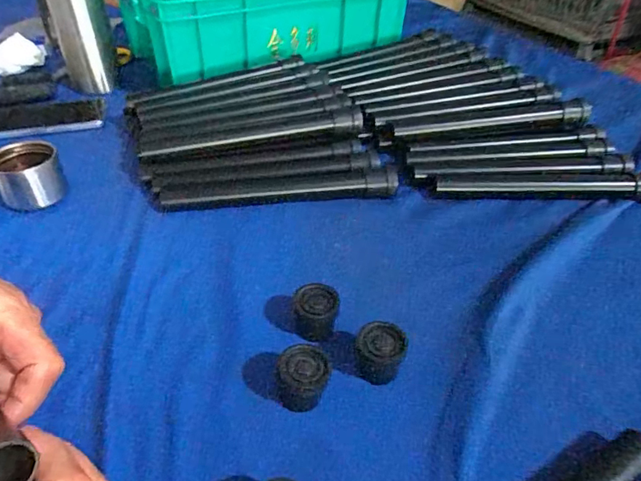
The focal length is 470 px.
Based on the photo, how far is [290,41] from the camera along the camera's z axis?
698 millimetres

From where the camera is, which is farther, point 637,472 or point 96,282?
point 96,282

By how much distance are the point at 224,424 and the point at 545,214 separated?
0.378 metres

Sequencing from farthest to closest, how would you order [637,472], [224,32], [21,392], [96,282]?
[224,32]
[96,282]
[637,472]
[21,392]

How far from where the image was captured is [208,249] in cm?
44.6

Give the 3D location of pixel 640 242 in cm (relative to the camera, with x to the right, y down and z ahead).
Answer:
(31.9, 0.2, 47.1)

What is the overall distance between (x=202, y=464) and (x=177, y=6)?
1.747 ft

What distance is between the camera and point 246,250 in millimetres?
448

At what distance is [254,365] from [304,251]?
133 mm

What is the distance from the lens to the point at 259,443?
308 millimetres

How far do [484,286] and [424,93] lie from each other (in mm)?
329

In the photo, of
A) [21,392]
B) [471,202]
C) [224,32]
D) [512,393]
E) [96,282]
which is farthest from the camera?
[224,32]

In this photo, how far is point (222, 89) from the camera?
612mm

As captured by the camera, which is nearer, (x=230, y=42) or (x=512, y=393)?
(x=512, y=393)

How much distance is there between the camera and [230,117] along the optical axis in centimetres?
56.2

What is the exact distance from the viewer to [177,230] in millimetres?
465

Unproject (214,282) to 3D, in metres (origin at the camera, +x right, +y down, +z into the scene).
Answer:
(-0.093, 0.037, 0.415)

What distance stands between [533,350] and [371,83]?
421mm

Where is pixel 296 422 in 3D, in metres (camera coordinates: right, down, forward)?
(-0.016, 0.123, 0.318)

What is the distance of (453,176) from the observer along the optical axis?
0.534m

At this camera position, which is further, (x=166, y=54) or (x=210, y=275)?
(x=166, y=54)

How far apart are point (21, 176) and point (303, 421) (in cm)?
36.0

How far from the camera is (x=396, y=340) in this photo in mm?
343
